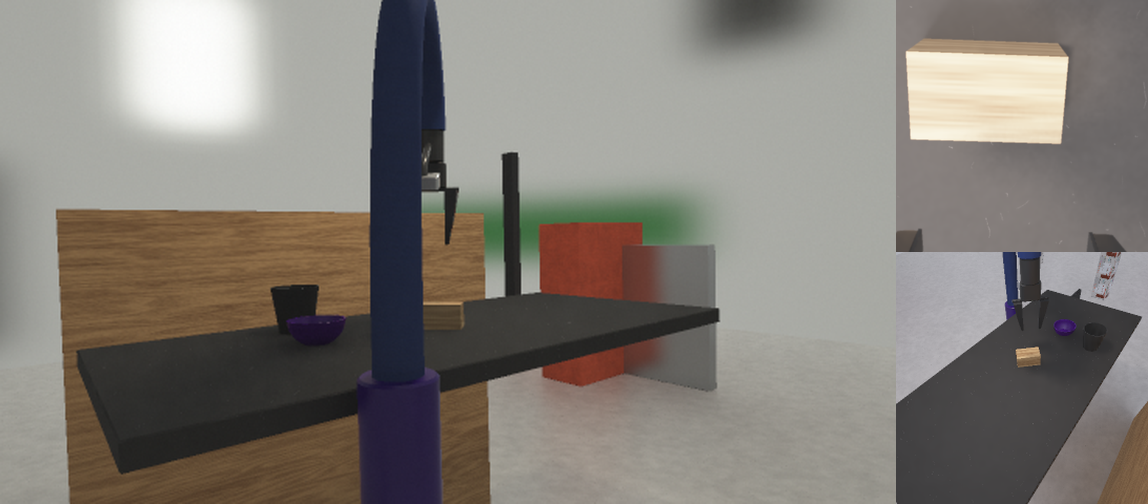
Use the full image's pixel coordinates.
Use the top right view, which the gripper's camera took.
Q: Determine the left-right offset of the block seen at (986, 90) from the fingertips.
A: 12 mm to the left
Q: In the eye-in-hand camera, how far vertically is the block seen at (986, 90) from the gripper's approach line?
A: 14 mm up
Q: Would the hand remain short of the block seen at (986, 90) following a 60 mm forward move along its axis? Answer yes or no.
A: Yes
